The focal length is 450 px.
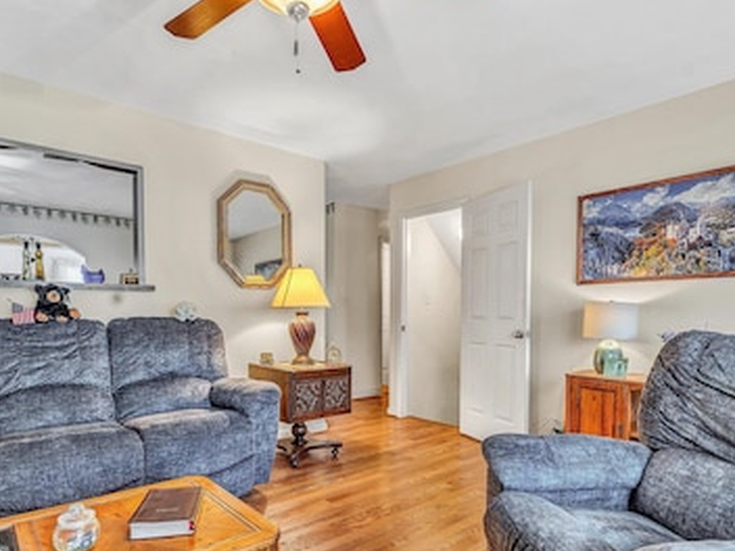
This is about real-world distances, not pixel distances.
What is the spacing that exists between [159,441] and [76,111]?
2160mm

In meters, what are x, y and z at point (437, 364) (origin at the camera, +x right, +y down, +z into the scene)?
(0.67, 0.93, 4.51)

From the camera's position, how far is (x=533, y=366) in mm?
3516

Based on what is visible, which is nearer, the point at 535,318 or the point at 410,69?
the point at 410,69

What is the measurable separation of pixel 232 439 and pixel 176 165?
204cm

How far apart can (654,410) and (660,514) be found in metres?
0.35

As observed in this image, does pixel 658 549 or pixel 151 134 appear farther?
pixel 151 134

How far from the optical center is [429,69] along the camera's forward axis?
270cm

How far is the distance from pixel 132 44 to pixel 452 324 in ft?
11.2

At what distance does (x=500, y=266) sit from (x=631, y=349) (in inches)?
43.1

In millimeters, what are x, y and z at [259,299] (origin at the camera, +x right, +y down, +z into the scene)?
(-907, 228, 3672)

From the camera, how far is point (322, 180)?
416 cm

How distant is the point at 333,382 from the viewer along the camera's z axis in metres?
3.21

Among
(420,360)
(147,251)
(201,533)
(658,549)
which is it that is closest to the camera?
(658,549)

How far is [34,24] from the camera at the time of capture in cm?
222

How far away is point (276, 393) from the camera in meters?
2.56

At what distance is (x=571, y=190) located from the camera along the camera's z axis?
136 inches

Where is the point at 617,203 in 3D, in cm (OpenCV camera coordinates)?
(163, -44, 320)

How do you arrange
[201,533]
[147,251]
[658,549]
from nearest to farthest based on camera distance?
[658,549] < [201,533] < [147,251]

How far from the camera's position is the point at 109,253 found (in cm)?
295

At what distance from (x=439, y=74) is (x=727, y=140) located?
1.69m

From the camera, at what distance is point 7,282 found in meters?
2.54

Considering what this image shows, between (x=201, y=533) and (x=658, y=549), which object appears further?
(x=201, y=533)
